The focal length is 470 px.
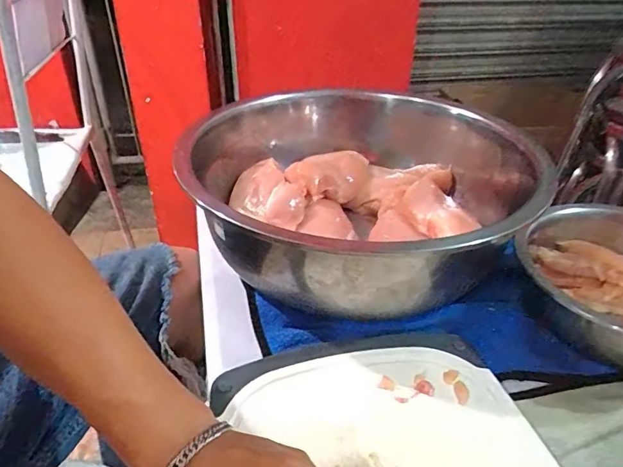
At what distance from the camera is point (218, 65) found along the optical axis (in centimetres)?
95.9

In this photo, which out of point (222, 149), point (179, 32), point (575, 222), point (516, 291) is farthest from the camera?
point (179, 32)

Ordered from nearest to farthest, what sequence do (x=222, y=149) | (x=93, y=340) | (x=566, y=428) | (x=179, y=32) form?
(x=93, y=340) < (x=566, y=428) < (x=222, y=149) < (x=179, y=32)

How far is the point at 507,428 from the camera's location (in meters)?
0.342

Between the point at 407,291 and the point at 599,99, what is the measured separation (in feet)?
2.052

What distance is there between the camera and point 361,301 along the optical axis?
1.244 feet

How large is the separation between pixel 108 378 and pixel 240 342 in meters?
0.159

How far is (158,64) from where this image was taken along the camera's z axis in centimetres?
83.2

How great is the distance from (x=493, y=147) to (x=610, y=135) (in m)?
0.295

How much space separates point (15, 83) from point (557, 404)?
741 mm

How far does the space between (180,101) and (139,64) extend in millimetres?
119

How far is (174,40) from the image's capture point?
81.9cm

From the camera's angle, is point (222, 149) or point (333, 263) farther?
point (222, 149)

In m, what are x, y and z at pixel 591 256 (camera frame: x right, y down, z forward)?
(0.276, 0.022, 0.458)

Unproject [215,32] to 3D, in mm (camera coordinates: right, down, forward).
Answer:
(-192, -401, 927)

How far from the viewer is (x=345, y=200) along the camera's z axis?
580 mm

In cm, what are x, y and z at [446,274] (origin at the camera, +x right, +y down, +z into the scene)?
(12.5, 3.8, 43.0)

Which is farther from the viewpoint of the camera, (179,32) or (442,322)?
(179,32)

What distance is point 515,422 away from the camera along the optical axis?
0.348 metres

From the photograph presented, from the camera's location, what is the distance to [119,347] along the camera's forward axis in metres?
0.283

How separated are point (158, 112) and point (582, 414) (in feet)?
2.577

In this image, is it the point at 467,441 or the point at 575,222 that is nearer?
the point at 467,441

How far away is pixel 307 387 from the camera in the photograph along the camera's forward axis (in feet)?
1.217
